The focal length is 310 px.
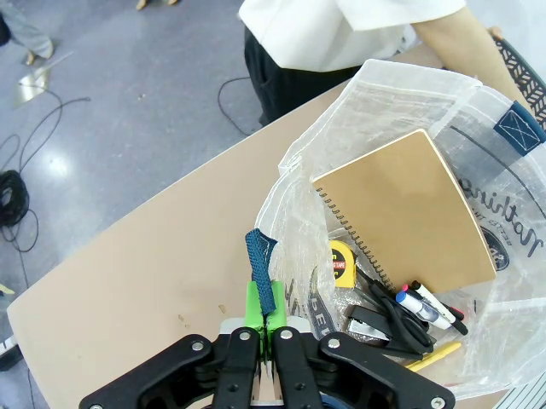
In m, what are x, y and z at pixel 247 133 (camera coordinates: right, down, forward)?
(-0.092, -0.384, 1.491)

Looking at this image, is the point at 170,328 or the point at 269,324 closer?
the point at 269,324

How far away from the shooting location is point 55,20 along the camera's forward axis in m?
1.983

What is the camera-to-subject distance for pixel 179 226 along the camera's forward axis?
0.416 m

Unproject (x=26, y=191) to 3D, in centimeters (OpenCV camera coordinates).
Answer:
(-150.3, -12.4, 151.9)

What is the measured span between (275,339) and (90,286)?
407 millimetres

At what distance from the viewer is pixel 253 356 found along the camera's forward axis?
0.300ft

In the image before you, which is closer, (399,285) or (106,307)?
(399,285)

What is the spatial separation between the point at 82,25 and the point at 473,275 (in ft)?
9.402

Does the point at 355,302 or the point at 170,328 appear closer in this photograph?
the point at 355,302

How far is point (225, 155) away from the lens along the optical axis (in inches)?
17.09

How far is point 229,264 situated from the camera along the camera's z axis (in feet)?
1.309

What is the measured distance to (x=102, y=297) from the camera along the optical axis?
0.398 meters

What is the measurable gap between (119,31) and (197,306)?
2.252m

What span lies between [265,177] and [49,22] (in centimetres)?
310.5

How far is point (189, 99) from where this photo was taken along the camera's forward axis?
1575 mm

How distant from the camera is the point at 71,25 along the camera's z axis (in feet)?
6.306
